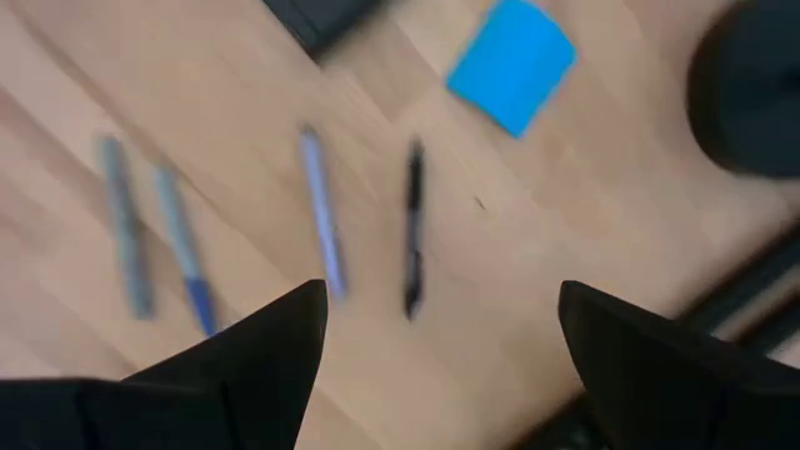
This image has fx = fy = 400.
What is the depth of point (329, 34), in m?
0.271
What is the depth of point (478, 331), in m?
0.335
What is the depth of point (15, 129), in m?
0.276
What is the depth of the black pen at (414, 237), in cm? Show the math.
Physical size ≈ 14.0 cm
Endpoints: (414, 141), (414, 318)
Size in the image = 318 - 141 = 177 px
Depth = focal length * physical size / size in the image = 400 * 14.0 / 177 = 31.6 cm
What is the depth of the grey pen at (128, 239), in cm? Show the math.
Physical size ≈ 13.7 cm
Endpoints: (108, 136), (144, 318)
Size in the image = sqrt((144 - 108)^2 + (318 - 136)^2) = 186 px
Depth = focal length * physical size / size in the image = 400 * 13.7 / 186 = 29.5 cm
